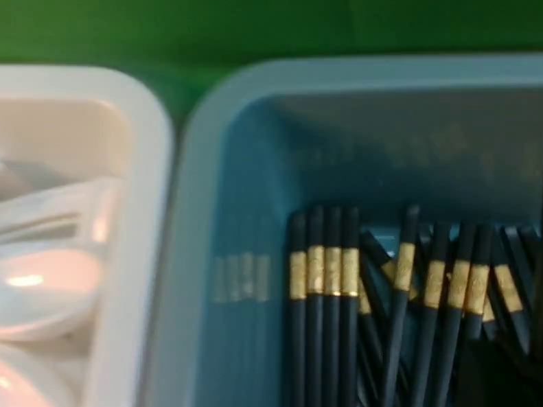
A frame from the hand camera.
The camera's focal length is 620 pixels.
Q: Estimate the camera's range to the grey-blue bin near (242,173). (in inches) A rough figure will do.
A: 9
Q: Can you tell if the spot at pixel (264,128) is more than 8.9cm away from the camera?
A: yes
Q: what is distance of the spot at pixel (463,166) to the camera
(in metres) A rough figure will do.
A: 0.23
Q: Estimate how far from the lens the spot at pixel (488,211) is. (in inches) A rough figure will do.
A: 10
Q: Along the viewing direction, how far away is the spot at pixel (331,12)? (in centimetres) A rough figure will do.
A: 20
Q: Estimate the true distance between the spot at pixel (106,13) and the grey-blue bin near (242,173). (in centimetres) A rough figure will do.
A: 7
